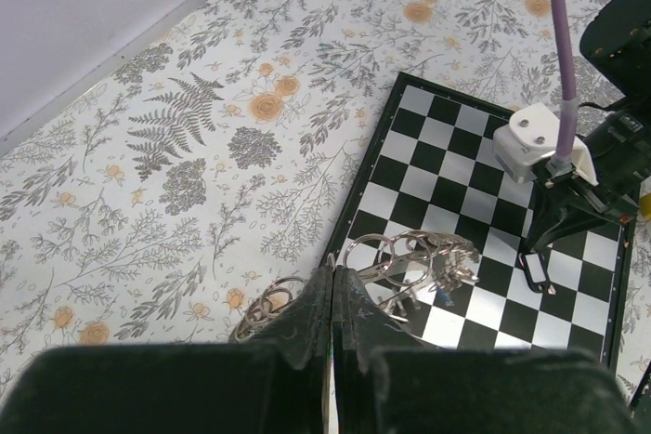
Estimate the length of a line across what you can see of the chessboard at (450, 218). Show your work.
True span: about 31.3 cm
Edge pixels: (354, 179), (623, 290)
Span in the image = sqrt((623 - 354)^2 + (290 - 179)^2) = 291 px
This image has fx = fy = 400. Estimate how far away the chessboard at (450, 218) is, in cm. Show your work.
Distance = focal length * true span / span in the image = 400 * 31.3 / 291 = 43.0 cm
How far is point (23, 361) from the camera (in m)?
0.386
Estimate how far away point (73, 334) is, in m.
0.397
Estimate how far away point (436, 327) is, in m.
0.400
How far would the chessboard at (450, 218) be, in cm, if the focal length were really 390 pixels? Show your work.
Distance = focal length * true span / span in the image = 390 * 31.3 / 291 = 41.9 cm
